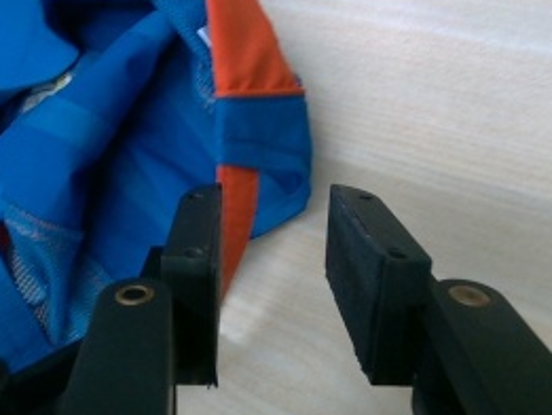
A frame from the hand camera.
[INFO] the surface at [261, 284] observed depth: 7 in
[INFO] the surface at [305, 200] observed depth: 6 in
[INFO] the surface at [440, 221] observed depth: 6 in
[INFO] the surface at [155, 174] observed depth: 7 in
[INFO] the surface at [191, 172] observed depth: 7 in
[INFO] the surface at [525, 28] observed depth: 6 in
